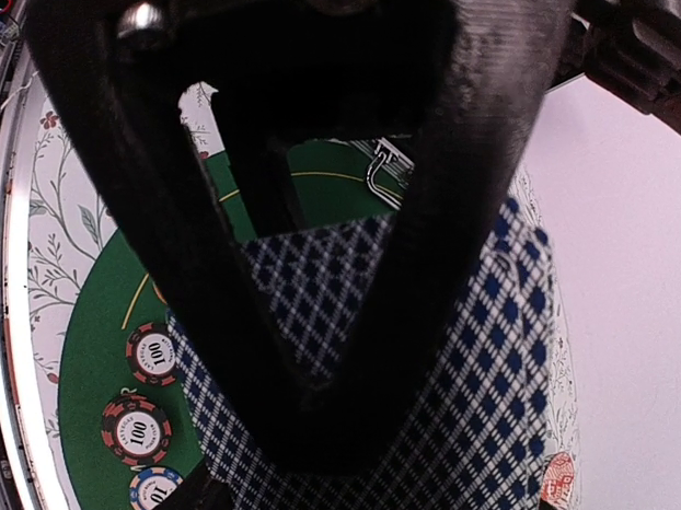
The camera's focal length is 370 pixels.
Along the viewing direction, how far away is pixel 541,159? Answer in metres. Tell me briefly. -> Somewhere near 0.591 meters.
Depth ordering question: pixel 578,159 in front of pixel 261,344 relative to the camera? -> Nope
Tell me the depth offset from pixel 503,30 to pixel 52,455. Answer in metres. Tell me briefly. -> Pixel 52,455 is farther by 0.132 meters.
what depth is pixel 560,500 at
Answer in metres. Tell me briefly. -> Close to 0.379 meters.
